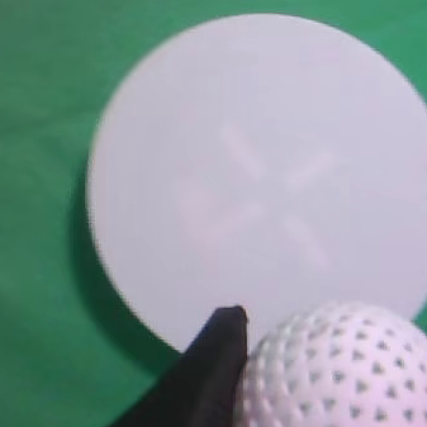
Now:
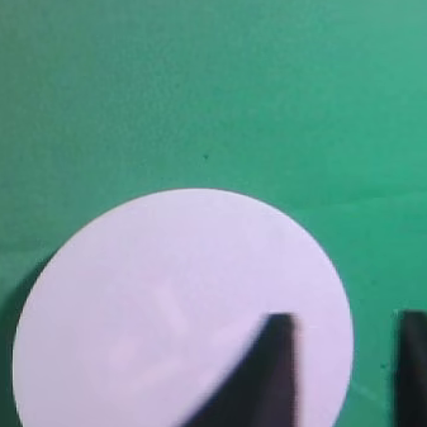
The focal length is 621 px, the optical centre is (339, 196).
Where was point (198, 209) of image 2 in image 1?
[254, 38]
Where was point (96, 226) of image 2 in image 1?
[152, 68]
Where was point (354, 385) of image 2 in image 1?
out of view
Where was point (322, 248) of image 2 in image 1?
[401, 69]
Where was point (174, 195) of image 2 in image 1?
[226, 26]
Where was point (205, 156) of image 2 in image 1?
out of view
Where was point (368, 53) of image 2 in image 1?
out of view
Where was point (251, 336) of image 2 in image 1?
[329, 174]
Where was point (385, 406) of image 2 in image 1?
out of view
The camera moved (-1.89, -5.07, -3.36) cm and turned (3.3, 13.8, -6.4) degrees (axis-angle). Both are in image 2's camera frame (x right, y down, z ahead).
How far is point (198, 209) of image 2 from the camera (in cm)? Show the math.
Match in image 1: (254, 38)
Lens distortion: small
With the camera's turn undone = (254, 38) rotated by (-3.3, -13.8, 6.4) degrees = (114, 50)
Parallax in y = 50 - 209 = -159 px
Pixels from centre = 50 - 196 = -146 px
Depth = (focal length * move down - pixels from centre * move ahead) / parallax = (621 * (-5.07) - (-146) * (-3.36)) / (-159) = (-3148.47 - 490.56) / (-159) = -3639.03 / (-159) = 22.9 cm
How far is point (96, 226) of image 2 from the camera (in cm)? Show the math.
Match in image 1: (152, 68)
Lens distortion: small
With the camera's turn undone = (152, 68) rotated by (-3.3, -13.8, 6.4) degrees = (-8, 63)
Parallax in y = 63 - 226 = -163 px
Pixels from centre = 63 - 196 = -133 px
Depth = (focal length * move down - pixels from centre * move ahead) / parallax = (621 * (-5.07) - (-133) * (-3.36)) / (-163) = (-3148.47 - 446.88) / (-163) = -3595.35 / (-163) = 22.1 cm
